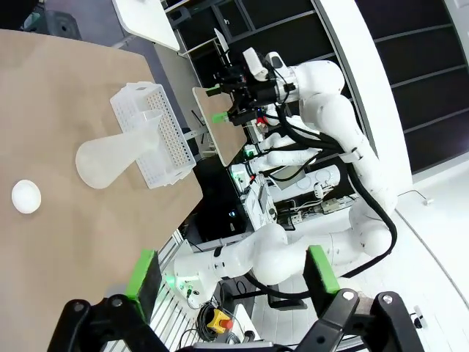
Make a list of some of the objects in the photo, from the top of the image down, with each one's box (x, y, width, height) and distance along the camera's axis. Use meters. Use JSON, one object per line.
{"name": "white plastic basket", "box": [110, 82, 86, 107], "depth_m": 0.862}
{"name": "white round lid", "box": [12, 180, 29, 34], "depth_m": 0.328}

